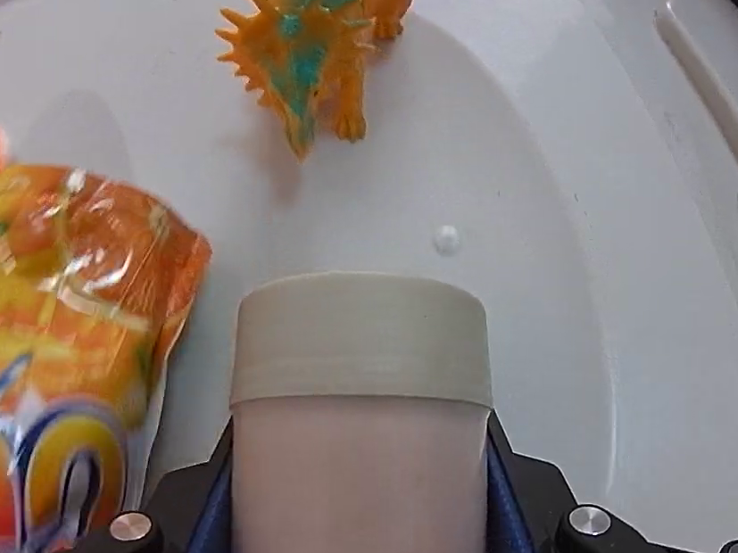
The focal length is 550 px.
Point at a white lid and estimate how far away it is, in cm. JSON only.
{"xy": [379, 335], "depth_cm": 8.7}
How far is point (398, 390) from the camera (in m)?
0.09
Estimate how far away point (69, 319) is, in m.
0.10
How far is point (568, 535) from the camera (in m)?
0.07
